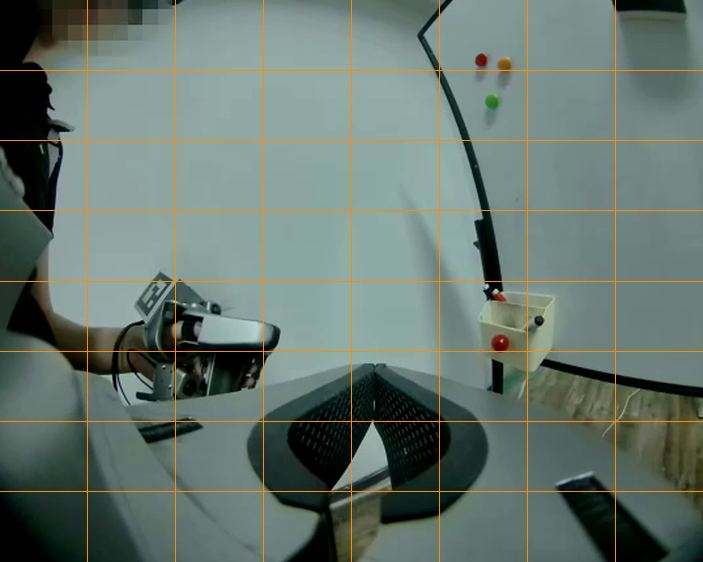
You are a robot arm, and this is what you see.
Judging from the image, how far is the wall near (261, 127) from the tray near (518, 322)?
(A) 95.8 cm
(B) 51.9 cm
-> A
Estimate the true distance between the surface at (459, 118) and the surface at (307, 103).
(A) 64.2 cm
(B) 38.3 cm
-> A
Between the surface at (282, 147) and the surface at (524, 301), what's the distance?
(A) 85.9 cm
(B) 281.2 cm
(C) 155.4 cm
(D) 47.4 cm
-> A
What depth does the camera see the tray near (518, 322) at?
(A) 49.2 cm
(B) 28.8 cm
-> B
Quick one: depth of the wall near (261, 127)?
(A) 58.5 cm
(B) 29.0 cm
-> A
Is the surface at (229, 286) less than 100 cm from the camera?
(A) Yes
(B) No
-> A
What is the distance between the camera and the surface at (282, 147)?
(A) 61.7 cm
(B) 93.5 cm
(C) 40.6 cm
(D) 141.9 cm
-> A
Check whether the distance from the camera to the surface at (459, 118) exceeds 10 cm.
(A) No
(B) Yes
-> B
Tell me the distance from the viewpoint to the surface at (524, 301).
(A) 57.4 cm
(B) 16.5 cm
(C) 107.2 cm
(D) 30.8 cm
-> D
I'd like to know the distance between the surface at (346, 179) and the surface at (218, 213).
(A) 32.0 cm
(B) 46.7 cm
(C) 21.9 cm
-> B
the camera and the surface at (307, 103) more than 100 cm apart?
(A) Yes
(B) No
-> B
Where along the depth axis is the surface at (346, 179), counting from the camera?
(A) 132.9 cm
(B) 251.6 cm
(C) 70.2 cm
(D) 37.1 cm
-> C
